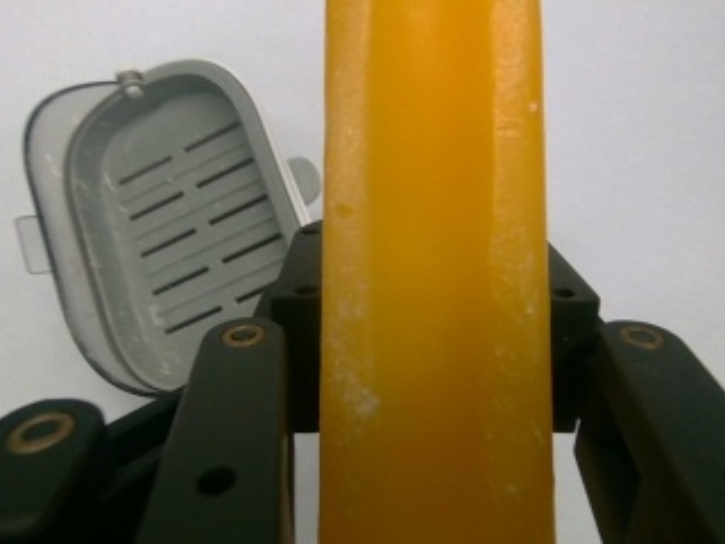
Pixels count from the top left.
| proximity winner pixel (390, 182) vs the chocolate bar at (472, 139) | No chocolate bar visible |
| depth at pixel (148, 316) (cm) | 19.3 |
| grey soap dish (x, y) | (164, 214) |
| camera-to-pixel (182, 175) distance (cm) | 19.7 |
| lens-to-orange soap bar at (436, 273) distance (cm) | 7.0 |
